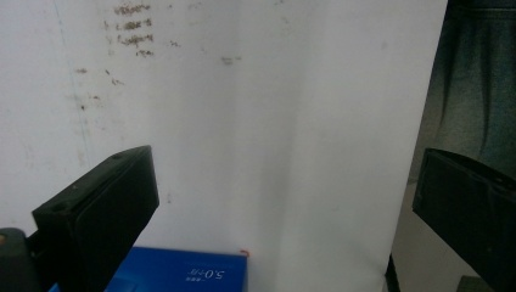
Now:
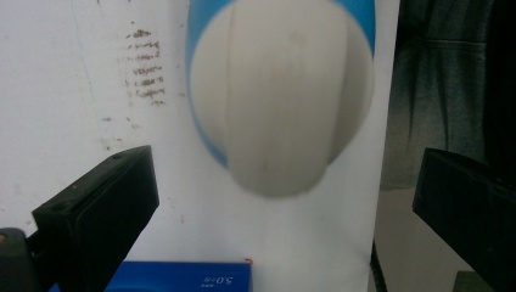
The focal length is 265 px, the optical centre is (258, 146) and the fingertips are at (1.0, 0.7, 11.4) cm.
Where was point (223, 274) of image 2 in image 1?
[214, 266]
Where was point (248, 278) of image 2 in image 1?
[243, 273]
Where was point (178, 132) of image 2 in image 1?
[168, 91]
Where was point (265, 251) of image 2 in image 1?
[267, 245]
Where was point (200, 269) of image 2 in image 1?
[186, 259]
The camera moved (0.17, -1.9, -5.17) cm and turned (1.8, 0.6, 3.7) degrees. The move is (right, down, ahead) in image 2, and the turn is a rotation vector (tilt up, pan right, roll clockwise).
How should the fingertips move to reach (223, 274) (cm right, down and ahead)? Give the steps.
Same point in image 1: (214, 266)
Lens distortion: small
Without the rotation = (214, 266) rotated by (-1.8, -0.6, -3.7) degrees = (219, 279)
Parallax in y = 279 - 274 = 5 px, too small to triangulate
Estimated depth ~ 30.1 cm
Right of the camera ~ -4.0 cm
Down from the camera ~ 14.7 cm
Offset = (right, down, depth) - fingertips = (-4.0, 14.7, 30.1) - (1.0, 0.7, 11.4) = (-5.0, 14.0, 18.7) cm
Would the fingertips close on that exact spot? no
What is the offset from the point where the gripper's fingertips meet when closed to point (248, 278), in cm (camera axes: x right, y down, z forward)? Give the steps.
Same point in image 1: (243, 273)
Lens distortion: small
Without the rotation = (243, 273) rotated by (-1.8, -0.6, -3.7) degrees = (249, 284)
Parallax in y = 284 - 278 = 6 px, too small to triangulate
Estimated depth ~ 29.6 cm
Right of the camera = (x - centre x) * depth / focal length = (248 - 258) * 29.6 / 265 = -1.1 cm
Down from the camera = (y - centre y) * depth / focal length = (278 - 146) * 29.6 / 265 = 14.7 cm
Offset = (right, down, depth) - fingertips = (-1.1, 14.7, 29.6) - (1.0, 0.7, 11.4) = (-2.1, 14.0, 18.2) cm
Would the fingertips close on that exact spot? no
